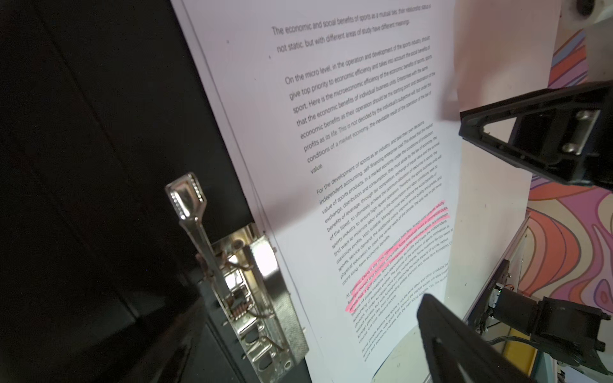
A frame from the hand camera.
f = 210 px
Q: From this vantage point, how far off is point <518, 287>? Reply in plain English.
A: The camera is 27.0 inches from point <518, 287>.
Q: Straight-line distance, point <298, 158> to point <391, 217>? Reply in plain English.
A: 4.1 inches or so.
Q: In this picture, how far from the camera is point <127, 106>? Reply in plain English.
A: About 2.8 inches.
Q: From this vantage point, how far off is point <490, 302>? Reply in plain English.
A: I'd say 16.6 inches.
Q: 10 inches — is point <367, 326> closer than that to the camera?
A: Yes.
